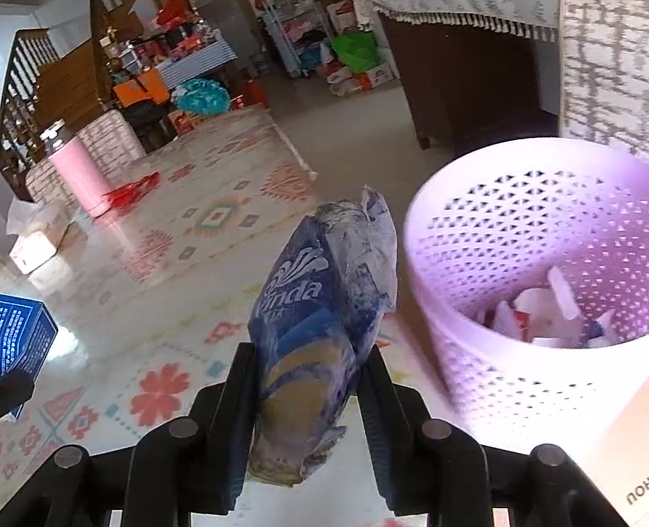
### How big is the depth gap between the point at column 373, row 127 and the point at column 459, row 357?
206 cm

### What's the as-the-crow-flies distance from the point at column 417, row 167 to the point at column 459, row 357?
166 cm

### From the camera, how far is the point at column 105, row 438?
23 cm

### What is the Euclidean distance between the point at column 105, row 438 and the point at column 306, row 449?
22 cm

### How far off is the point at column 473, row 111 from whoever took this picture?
145 cm

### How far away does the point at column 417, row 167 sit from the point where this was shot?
175 cm

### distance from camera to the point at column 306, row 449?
9 cm

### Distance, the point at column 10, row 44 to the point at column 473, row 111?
558 cm

